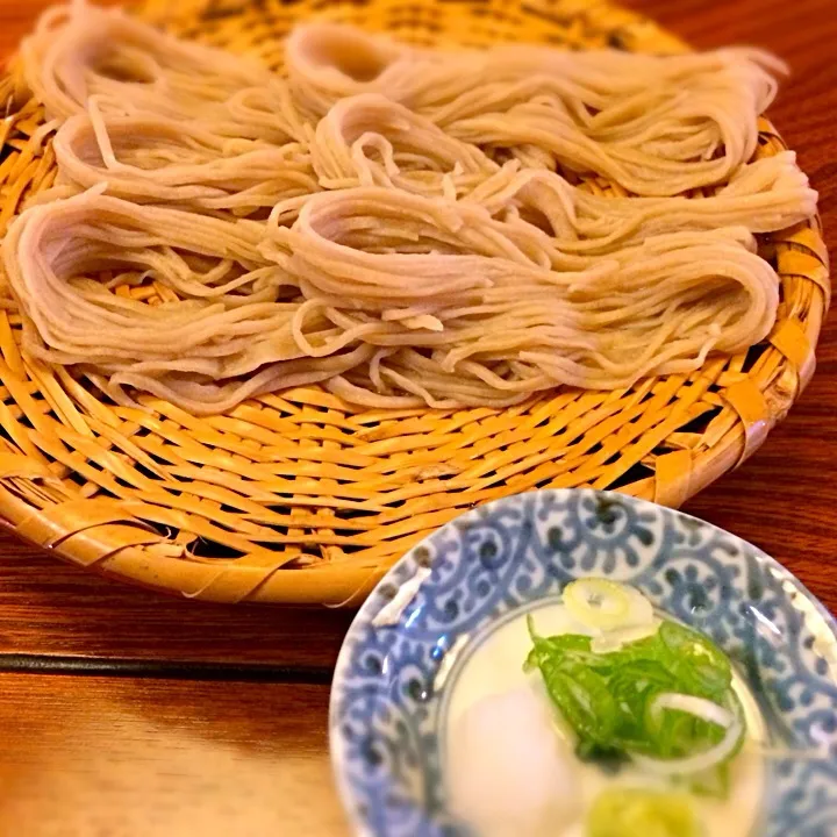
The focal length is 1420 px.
the sliced green onion at [700, 757] camera range: 273 millimetres
grip width for the sliced green onion at [700, 757]: 21 millimetres
